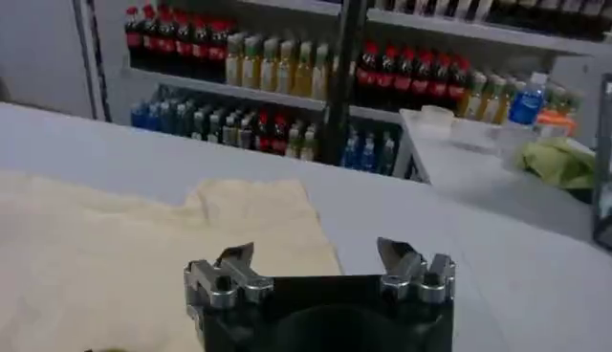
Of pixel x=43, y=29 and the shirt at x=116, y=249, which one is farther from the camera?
pixel x=43, y=29
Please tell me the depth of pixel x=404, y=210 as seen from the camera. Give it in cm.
50.4 centimeters
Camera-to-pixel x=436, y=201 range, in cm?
54.7 centimeters
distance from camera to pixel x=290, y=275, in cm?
34.8 centimeters
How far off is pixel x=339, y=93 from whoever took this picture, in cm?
118.8 centimeters
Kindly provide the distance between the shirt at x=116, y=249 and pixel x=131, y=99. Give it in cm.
153.3 centimeters
